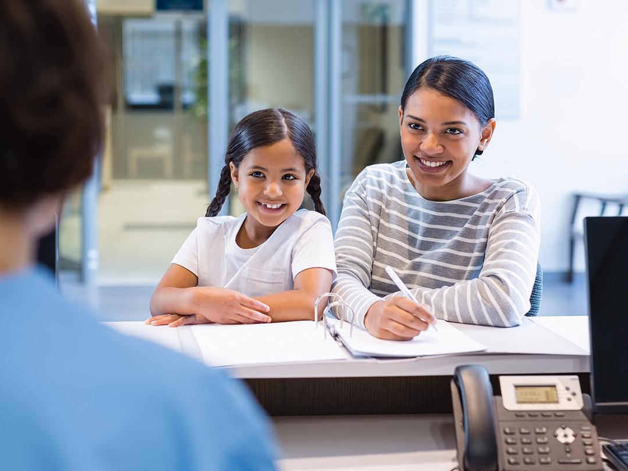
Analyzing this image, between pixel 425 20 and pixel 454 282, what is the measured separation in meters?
4.39

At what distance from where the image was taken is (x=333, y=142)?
5977 mm

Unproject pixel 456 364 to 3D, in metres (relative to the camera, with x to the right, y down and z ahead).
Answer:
(0.24, 0.21, 1.35)

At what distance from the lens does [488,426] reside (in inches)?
48.2

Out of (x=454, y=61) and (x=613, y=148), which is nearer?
(x=454, y=61)

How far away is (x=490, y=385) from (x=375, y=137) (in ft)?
16.0

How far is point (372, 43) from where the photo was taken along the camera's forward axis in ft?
19.6

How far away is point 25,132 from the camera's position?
456 millimetres

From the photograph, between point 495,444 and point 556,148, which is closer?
point 495,444

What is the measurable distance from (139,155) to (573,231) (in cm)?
326

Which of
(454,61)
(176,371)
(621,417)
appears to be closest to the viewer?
(176,371)

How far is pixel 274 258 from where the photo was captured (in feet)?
6.34

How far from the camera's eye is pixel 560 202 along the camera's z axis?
240 inches

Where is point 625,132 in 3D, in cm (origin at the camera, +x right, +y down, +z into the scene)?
(235, -77, 611)

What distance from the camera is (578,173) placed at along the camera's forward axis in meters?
6.09

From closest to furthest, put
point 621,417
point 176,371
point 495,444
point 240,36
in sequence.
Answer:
point 176,371
point 495,444
point 621,417
point 240,36

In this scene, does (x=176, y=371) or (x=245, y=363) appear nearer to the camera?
(x=176, y=371)

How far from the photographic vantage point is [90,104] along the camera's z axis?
49 cm

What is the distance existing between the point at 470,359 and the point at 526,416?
0.14 metres

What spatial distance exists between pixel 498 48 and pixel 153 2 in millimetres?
2526

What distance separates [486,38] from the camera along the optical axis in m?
5.87

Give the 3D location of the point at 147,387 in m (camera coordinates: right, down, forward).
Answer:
(-0.10, 0.09, 0.47)

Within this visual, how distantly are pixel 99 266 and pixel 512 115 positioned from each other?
325 cm
